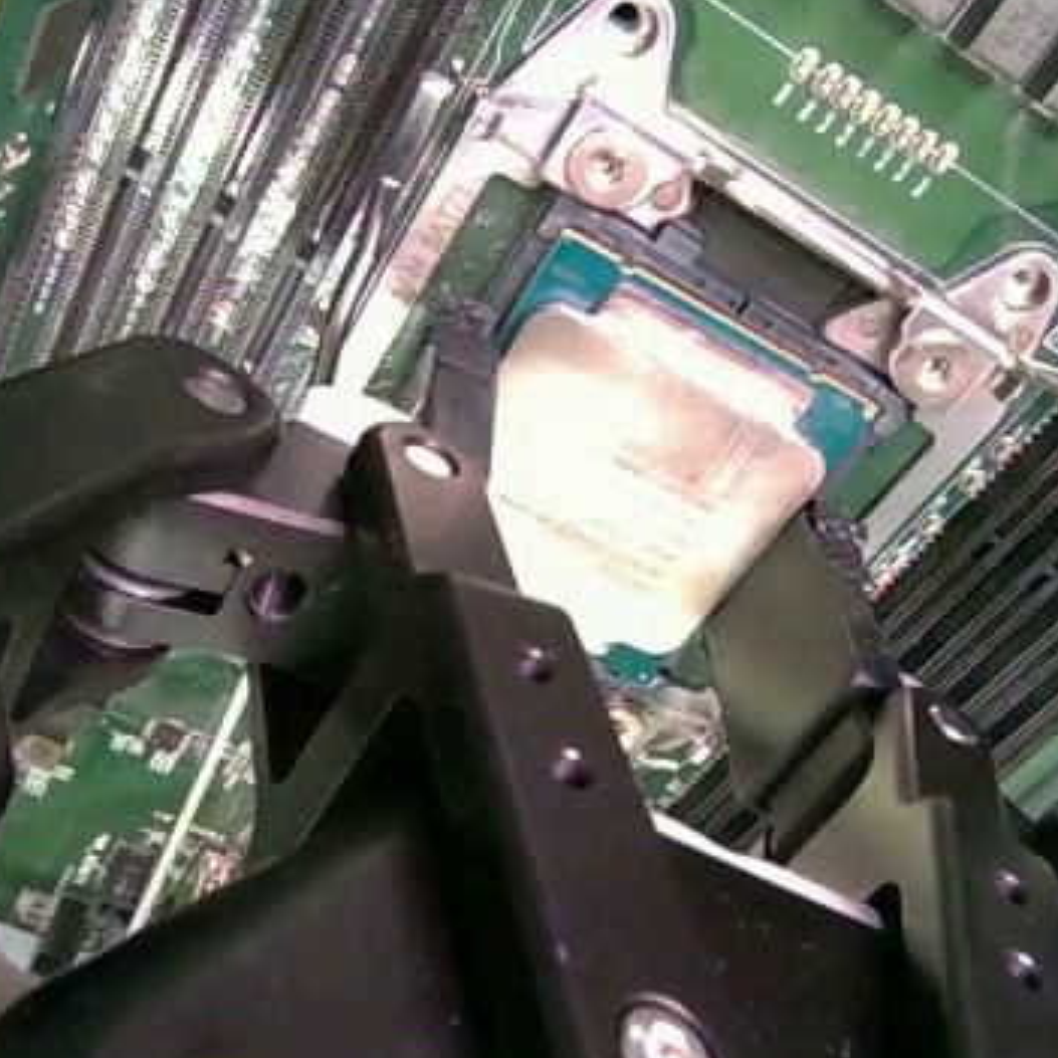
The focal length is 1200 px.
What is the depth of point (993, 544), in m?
0.16
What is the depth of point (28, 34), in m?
0.11
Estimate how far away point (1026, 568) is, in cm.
16.3
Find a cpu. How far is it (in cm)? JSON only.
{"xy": [646, 444], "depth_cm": 14.4}
